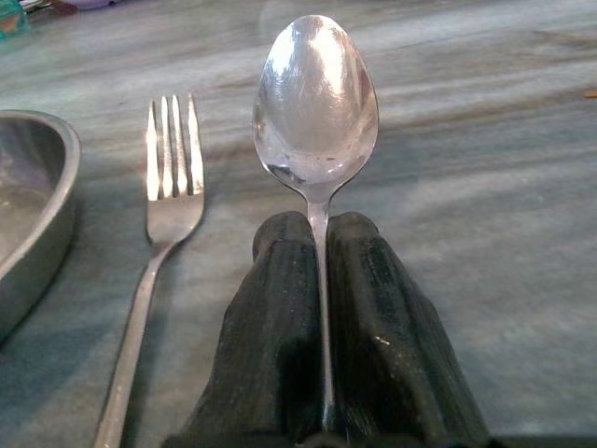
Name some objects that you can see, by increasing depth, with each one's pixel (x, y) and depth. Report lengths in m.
silver fork: [175, 189]; 0.154 m
metal bowl: [40, 152]; 0.154 m

